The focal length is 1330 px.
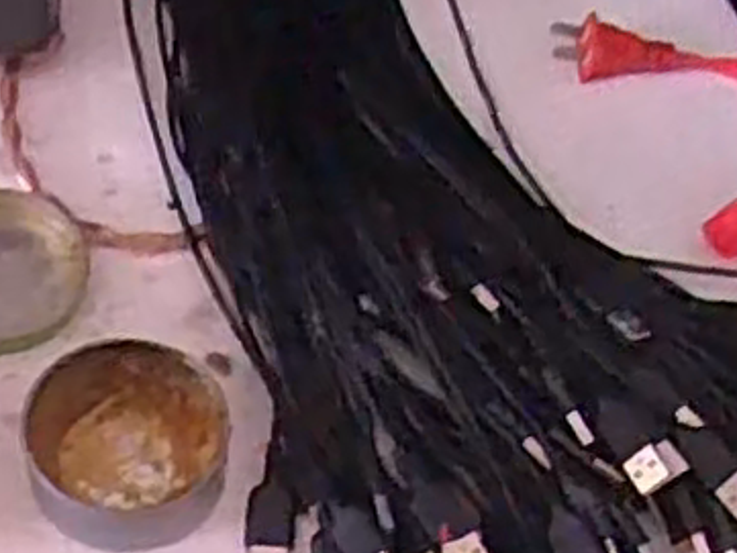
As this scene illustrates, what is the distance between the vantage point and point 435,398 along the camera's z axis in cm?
44.6

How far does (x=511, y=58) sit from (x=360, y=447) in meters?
0.211

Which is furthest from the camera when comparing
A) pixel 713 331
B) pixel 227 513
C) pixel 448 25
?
pixel 448 25

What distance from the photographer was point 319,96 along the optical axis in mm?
516

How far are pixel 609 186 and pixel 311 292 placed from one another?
144 millimetres

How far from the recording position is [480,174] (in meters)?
0.508

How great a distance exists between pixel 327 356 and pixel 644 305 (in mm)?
117

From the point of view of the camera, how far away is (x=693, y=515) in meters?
0.430

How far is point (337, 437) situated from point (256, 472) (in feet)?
0.097

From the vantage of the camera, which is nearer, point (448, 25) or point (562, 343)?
point (562, 343)

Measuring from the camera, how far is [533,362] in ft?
1.486

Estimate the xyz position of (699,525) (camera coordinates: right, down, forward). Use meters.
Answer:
(0.108, 0.081, 0.429)

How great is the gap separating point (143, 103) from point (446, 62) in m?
0.126

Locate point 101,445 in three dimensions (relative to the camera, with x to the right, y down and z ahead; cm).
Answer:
(-8.8, 5.6, 43.9)

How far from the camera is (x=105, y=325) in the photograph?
0.471 meters

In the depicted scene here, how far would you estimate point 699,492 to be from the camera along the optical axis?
432 millimetres

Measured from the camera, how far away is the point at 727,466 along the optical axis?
437 millimetres

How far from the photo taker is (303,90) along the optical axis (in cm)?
51.5

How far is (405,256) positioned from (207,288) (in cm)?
7.2

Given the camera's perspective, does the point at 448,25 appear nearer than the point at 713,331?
No

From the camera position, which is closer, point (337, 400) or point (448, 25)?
point (337, 400)

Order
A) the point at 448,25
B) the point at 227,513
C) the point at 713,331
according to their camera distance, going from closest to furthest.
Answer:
the point at 227,513
the point at 713,331
the point at 448,25

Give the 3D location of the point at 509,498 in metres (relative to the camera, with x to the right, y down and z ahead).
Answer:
(0.046, 0.072, 0.428)
